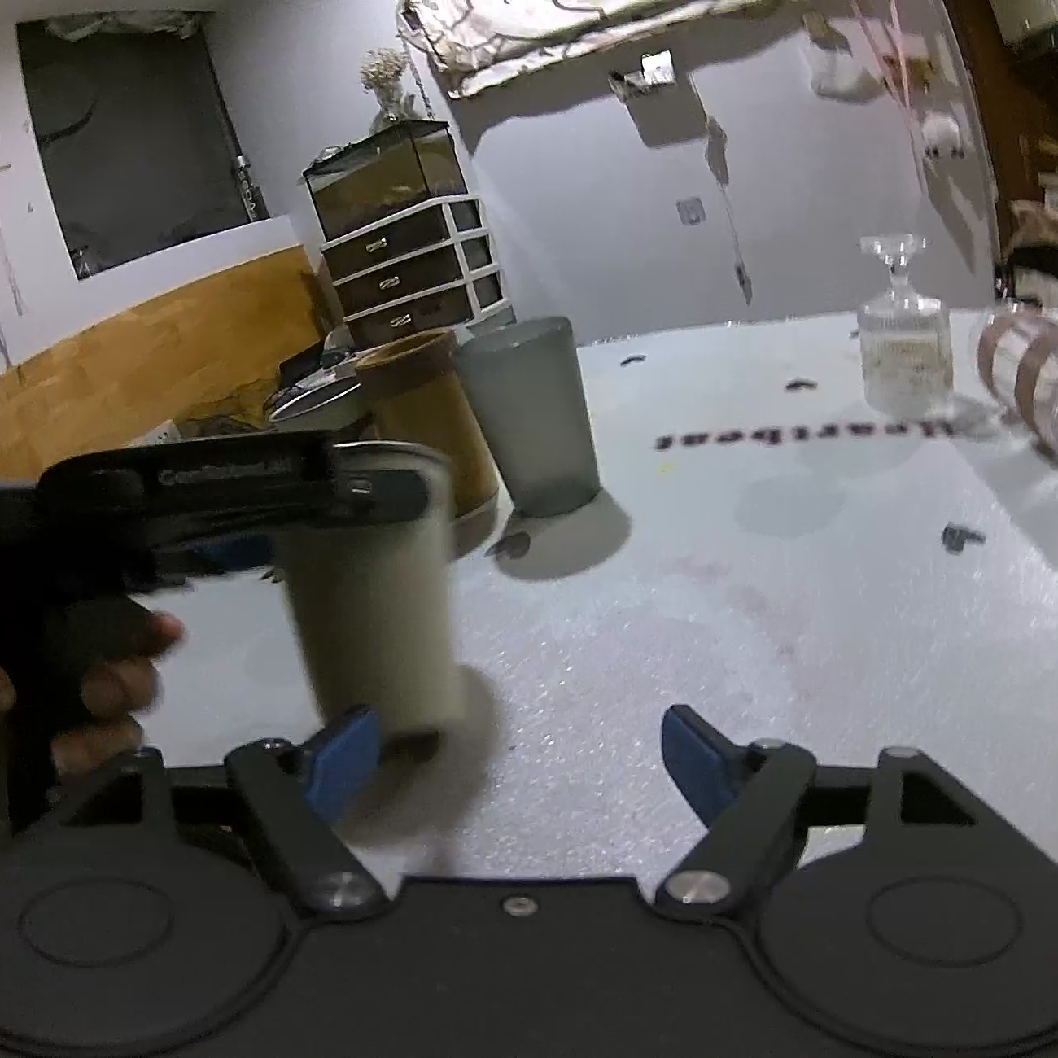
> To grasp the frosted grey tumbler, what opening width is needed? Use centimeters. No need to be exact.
6 centimeters
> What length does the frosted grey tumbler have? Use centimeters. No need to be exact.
12 centimeters
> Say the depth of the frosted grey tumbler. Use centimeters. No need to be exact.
33 centimeters
